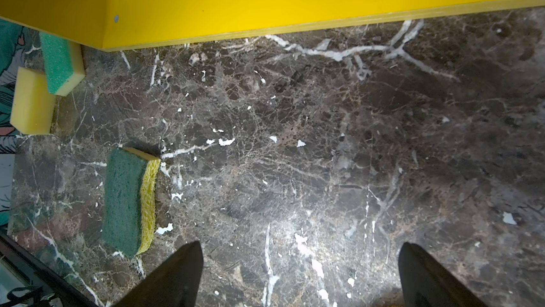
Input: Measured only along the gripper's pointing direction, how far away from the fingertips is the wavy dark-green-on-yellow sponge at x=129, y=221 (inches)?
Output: 4.8 inches
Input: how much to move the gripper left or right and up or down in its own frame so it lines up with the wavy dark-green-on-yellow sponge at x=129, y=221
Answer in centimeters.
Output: Left: 19.7 centimeters, then down: 11.3 centimeters
